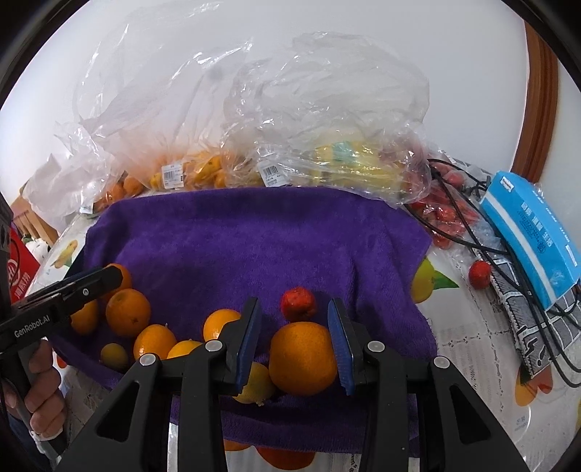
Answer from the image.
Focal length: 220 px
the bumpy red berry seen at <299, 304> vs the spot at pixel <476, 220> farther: the spot at pixel <476, 220>
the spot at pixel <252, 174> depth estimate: 24.4 centimeters
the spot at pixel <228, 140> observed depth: 22.4 centimeters
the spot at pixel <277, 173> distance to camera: 24.8 centimeters
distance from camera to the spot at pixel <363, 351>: 7.6 centimeters
